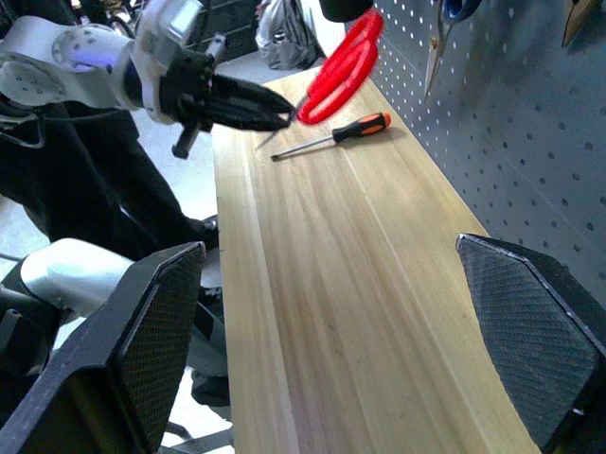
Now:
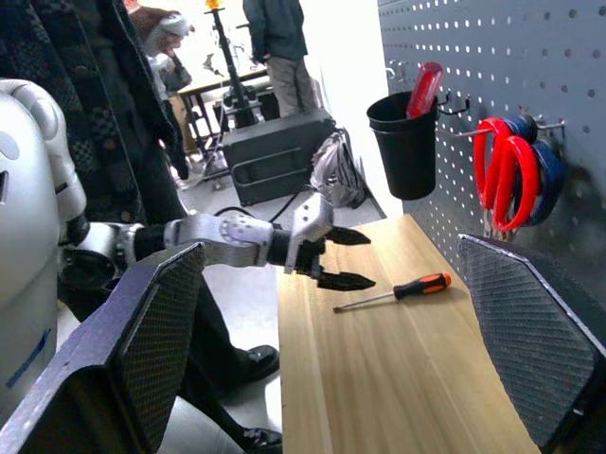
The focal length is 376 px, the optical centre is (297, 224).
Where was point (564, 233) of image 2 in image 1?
[500, 33]
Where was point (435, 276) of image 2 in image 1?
[374, 116]
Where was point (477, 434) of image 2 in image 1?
[402, 253]
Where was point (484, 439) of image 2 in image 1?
[408, 256]
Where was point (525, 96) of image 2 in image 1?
out of view
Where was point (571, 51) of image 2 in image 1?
out of view
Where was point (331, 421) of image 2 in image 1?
[268, 256]
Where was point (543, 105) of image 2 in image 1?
out of view
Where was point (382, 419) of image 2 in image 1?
[316, 250]
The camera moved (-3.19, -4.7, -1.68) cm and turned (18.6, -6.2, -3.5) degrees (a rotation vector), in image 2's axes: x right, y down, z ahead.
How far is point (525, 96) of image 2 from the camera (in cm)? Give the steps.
Match in image 1: out of view, so can't triangulate
Estimated depth ≈ 30.9 cm
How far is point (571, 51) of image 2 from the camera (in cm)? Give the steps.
Match in image 1: out of view, so can't triangulate
Estimated depth ≈ 25.4 cm
